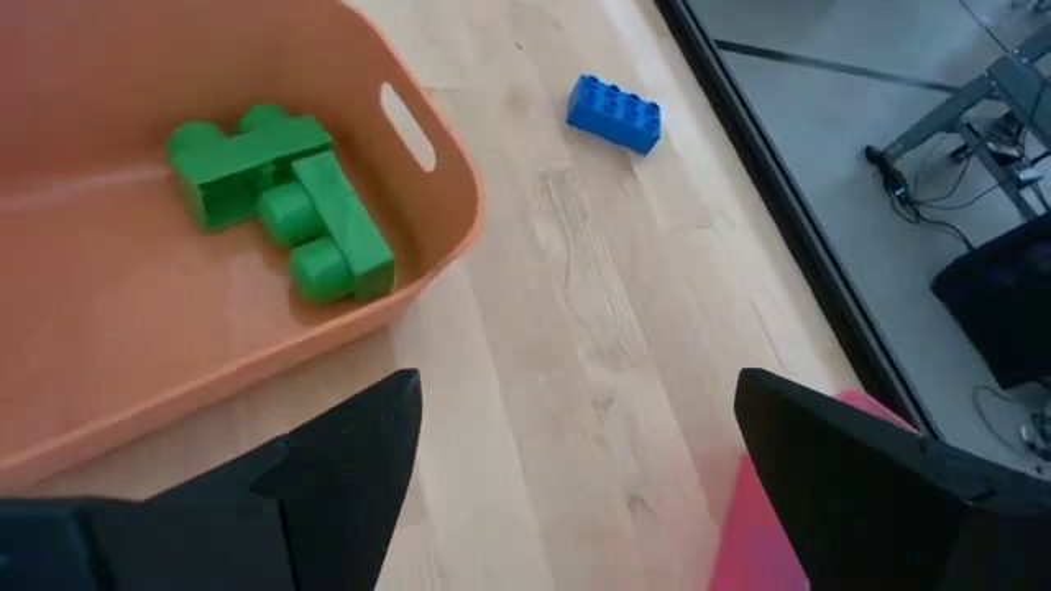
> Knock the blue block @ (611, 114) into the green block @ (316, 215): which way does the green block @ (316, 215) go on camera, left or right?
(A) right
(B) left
B
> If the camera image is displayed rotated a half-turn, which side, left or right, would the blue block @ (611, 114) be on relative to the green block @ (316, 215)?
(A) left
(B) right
A
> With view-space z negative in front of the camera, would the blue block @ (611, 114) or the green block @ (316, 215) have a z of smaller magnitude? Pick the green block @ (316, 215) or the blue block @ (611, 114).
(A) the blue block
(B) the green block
B
